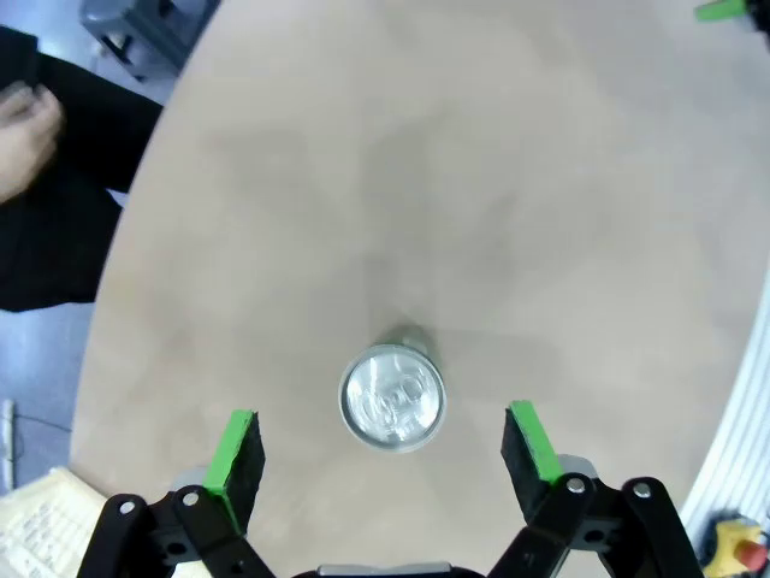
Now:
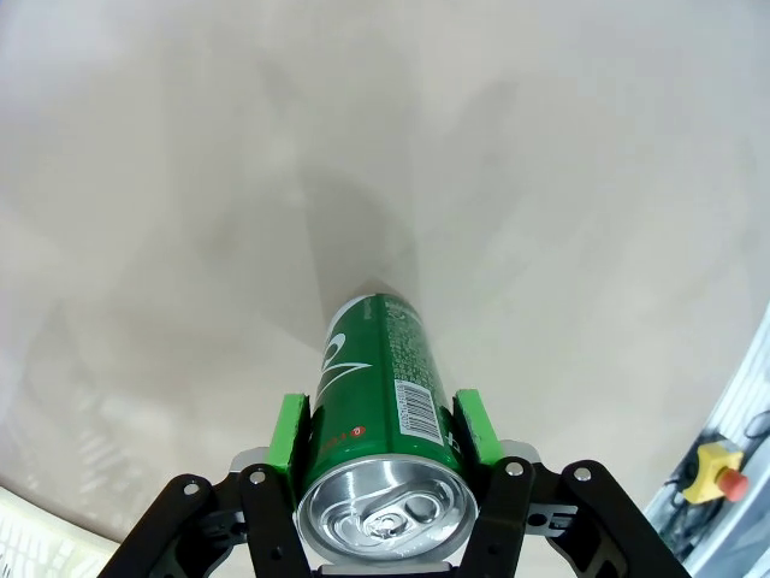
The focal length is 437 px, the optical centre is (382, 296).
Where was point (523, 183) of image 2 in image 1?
[524, 264]
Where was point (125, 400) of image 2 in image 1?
[227, 404]
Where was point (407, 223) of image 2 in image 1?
[446, 288]
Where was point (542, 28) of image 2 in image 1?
[535, 160]
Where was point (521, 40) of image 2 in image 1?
[522, 169]
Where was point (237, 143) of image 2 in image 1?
[341, 230]
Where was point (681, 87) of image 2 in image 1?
[642, 191]
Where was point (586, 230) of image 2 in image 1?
[571, 297]
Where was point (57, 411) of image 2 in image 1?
[163, 409]
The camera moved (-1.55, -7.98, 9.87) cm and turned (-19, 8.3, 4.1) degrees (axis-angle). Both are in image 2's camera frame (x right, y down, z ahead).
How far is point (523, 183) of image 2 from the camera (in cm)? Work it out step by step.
In image 1: (524, 264)
Lens distortion: too large to triangulate
Estimated depth ≈ 21.3 cm
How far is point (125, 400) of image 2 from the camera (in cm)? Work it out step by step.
In image 1: (227, 404)
Lens distortion: too large to triangulate
Estimated depth ≈ 24.3 cm
